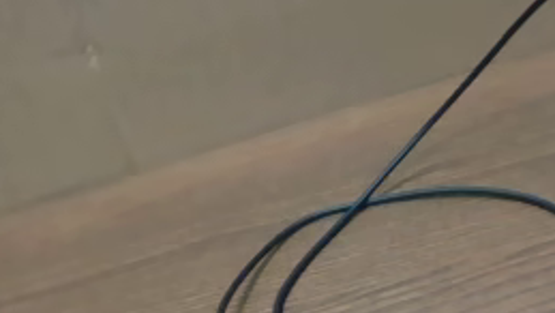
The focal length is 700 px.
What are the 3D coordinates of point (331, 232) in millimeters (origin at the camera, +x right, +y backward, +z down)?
(35, -469, 51)

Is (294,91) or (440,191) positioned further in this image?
(294,91)

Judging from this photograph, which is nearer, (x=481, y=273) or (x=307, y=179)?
(x=481, y=273)

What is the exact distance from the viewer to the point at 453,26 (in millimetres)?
615

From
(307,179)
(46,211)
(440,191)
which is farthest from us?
(46,211)

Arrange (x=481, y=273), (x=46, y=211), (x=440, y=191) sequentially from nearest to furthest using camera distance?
(x=481, y=273) < (x=440, y=191) < (x=46, y=211)

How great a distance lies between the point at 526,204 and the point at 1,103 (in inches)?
18.12

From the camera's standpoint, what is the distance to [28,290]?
530 millimetres

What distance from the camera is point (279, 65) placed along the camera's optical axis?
625 mm

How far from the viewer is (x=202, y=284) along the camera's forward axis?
18.40 inches

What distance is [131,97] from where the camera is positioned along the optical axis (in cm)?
63.3

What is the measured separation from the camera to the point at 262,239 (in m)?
0.493

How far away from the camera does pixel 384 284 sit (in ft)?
1.351

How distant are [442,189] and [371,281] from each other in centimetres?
9.6

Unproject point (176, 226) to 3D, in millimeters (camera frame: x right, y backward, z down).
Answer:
(-80, -547, 55)

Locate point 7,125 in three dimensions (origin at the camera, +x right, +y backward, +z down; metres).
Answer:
(-0.255, -0.642, -0.029)

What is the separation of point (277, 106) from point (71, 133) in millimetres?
196

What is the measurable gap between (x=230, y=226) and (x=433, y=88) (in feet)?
0.753

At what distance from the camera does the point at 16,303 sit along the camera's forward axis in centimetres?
51.9

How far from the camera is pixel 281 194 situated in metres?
0.541

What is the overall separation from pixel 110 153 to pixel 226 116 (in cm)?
11.7

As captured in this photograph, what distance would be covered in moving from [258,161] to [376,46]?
0.147 meters

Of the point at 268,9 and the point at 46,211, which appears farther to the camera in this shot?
the point at 46,211
